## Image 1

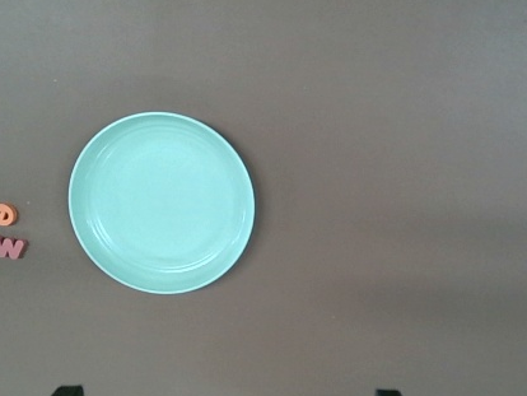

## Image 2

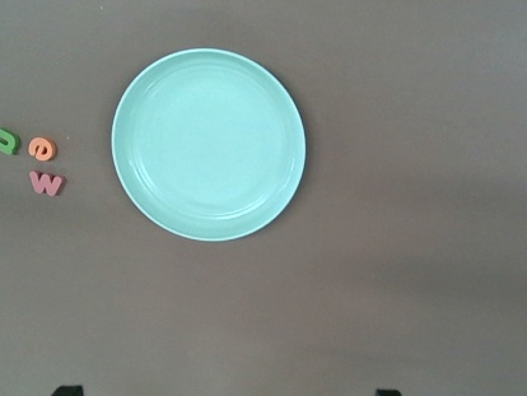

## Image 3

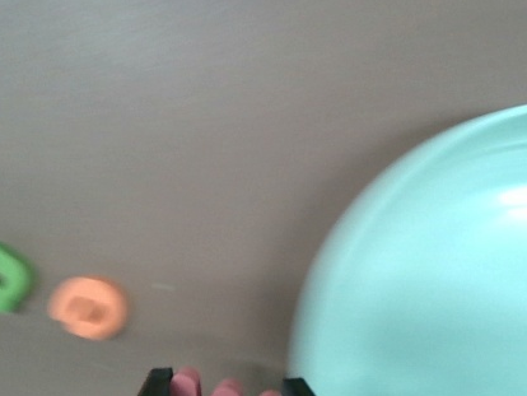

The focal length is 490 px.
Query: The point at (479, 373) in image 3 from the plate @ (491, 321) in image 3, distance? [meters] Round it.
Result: 0.02 meters
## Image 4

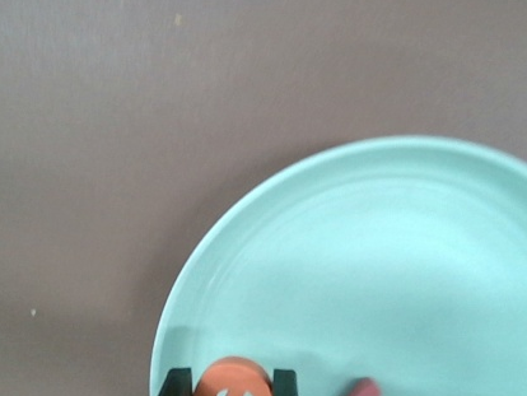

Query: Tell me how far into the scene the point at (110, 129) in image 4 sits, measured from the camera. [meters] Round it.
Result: 0.21 meters
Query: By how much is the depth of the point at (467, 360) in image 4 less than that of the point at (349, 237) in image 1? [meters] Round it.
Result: 0.34 meters
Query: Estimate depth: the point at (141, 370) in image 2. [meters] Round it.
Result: 0.62 meters
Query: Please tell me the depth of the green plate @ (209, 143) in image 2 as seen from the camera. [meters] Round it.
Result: 0.53 meters
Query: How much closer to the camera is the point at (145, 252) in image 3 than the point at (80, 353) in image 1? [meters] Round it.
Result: 0.39 meters
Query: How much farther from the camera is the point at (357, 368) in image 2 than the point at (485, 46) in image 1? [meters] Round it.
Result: 0.09 meters
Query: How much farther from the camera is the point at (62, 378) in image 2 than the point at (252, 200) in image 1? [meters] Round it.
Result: 0.11 meters
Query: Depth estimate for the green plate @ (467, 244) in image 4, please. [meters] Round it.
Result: 0.21 meters
